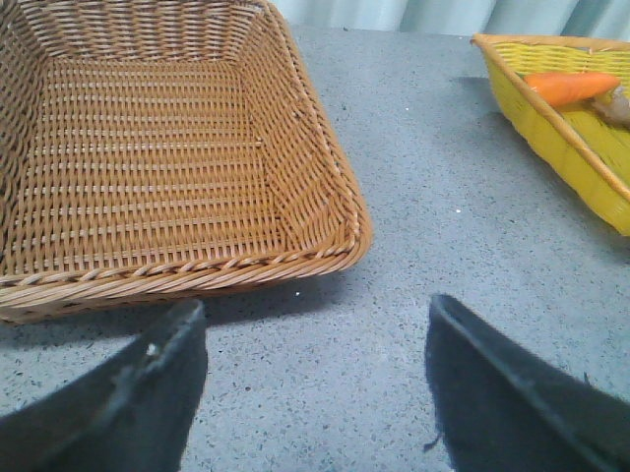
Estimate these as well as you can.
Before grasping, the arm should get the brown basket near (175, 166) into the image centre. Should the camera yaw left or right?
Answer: left
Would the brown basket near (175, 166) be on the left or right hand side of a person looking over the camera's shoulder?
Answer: left
